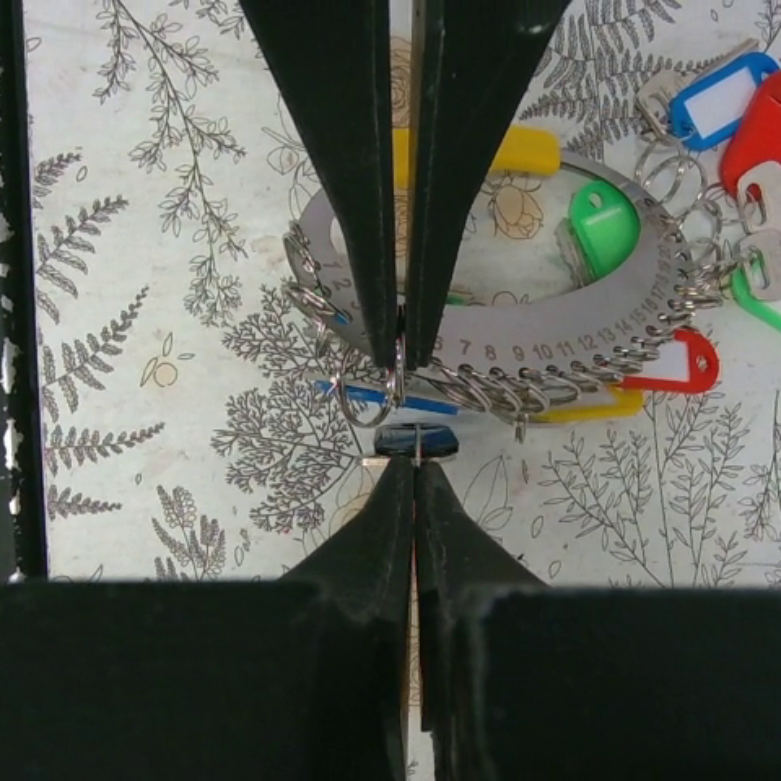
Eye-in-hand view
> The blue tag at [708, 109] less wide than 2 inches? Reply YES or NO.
YES
